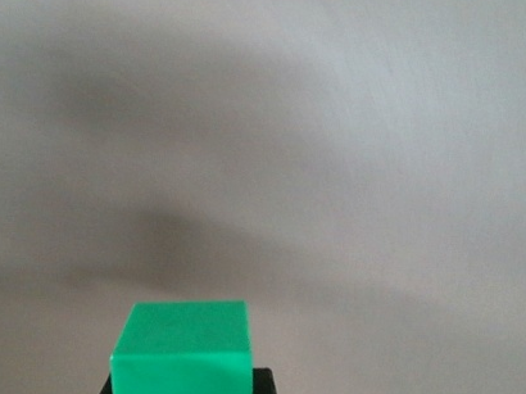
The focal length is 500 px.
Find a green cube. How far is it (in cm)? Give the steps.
Location: (182, 356)
Edge pixels: (113, 389), (252, 386)
Apparent size = sqrt((252 - 113)^2 + (389 - 386)^2) = 139 px
Actual size: about 3.5 cm
Depth = focal length * actual size / apparent size = 500 * 3.5 / 139 = 12.6 cm
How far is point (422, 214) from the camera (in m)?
0.23
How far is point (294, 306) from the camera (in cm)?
24.6
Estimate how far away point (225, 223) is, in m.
0.24
